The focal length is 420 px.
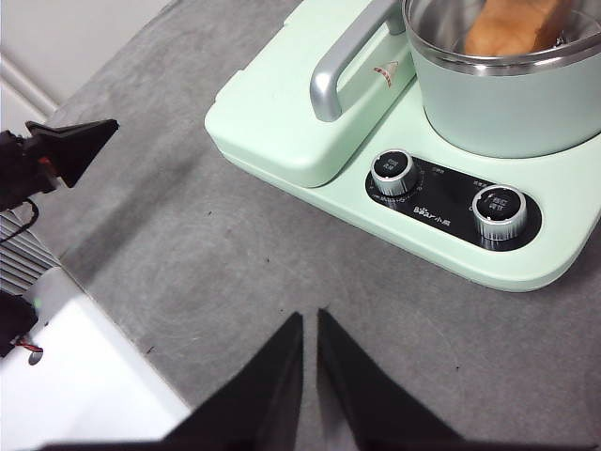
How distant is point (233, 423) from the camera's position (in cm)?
7.0

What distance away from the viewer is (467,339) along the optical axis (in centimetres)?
31.4

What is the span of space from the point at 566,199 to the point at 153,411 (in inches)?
14.77

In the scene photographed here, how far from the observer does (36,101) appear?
1.350 m

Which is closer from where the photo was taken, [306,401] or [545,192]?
[545,192]

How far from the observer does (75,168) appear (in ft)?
1.455

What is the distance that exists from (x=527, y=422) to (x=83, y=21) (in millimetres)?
1444

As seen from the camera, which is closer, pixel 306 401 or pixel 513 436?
pixel 513 436

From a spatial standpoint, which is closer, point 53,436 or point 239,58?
point 53,436

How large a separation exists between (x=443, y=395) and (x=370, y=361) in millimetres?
242

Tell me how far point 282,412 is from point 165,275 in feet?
1.341

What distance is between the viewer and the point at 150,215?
0.527 m

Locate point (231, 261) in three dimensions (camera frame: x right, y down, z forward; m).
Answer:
(-0.080, 0.039, 0.439)

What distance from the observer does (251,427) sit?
2.72 inches

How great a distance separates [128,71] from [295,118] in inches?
20.48

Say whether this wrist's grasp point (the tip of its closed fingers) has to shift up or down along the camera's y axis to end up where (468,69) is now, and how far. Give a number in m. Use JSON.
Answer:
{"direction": "up", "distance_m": 0.127}

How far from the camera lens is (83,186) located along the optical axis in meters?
0.620

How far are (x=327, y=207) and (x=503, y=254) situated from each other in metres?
0.151

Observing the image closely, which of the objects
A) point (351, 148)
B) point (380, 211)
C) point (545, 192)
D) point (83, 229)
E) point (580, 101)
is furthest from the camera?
point (83, 229)

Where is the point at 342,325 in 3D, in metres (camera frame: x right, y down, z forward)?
(0.029, 0.085, 0.356)

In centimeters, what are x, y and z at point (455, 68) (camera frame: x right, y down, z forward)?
(9.5, -10.1, 27.4)

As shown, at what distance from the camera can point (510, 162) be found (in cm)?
31.5

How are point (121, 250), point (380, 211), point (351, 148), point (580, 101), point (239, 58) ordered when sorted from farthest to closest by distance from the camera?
point (239, 58) → point (121, 250) → point (351, 148) → point (380, 211) → point (580, 101)

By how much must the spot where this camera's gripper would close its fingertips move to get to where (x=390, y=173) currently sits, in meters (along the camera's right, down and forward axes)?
(0.062, -0.069, 0.203)

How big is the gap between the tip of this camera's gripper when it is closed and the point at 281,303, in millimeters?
272

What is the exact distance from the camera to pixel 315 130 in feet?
1.189

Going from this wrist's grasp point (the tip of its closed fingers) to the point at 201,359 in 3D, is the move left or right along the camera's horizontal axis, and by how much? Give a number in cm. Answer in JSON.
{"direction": "left", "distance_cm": 9.9}
